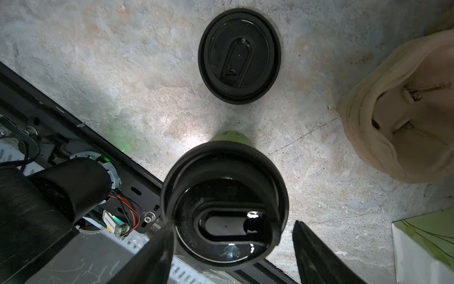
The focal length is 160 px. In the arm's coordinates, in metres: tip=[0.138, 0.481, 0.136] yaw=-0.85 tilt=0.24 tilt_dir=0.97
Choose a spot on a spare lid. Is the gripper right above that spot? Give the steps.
Spare lid: at (240, 54)
Where the gripper would land: (231, 229)
Error right in the picture ≈ 0.002 m
Error up in the picture ≈ 0.111 m
Picture right, in the arm's axes = (cos(yaw), sin(yaw)) = (cos(-0.85), sin(-0.85)) = (0.660, -0.751)
Picture up, in the arm's axes = (-sin(yaw), cos(yaw)) = (0.751, 0.660)
Move = error right · picture right + error up · picture up = 0.002 · (0.660, -0.751) + 0.111 · (0.751, 0.660) = (0.085, 0.072) m
Goal = tip + move = (0.138, 0.481) + (0.085, 0.072) = (0.223, 0.553) m
Length of the move = √(0.085² + 0.072²) = 0.111 m
Lined up (within 0.02 m)? 0.111 ≥ 0.02, so no
